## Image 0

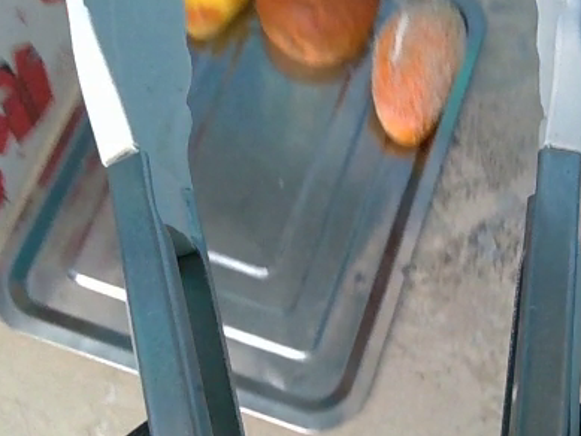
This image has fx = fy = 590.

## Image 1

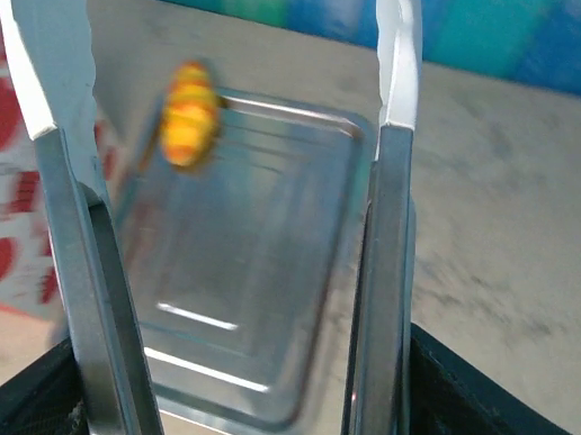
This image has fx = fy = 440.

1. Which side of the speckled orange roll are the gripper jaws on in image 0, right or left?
Left
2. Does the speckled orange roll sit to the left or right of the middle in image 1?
Left
